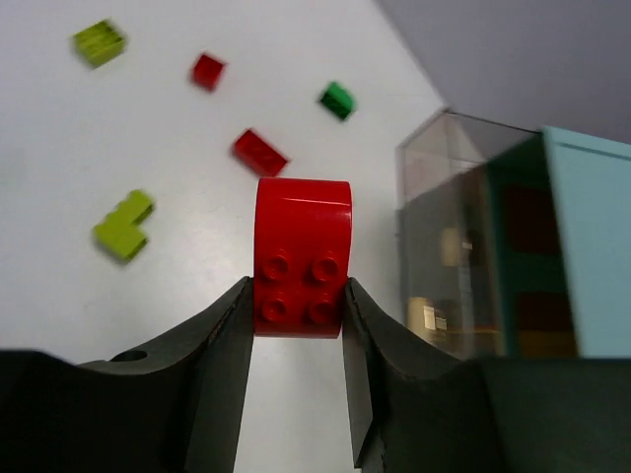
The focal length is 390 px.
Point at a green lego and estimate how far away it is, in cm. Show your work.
Pixel: (100, 43)
Edges: (81, 53), (117, 32)
Apparent size = √((117 - 81)² + (53 - 32)²) = 42 px
True size ≈ 4.8 cm
Depth = focal length × true size / apparent size = 390 × 4.8 / 42 = 44.6 cm
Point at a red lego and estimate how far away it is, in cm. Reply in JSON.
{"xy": [303, 222], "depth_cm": 12.9}
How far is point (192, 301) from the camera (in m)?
0.414
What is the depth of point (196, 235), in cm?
43.2
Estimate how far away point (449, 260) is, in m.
0.274
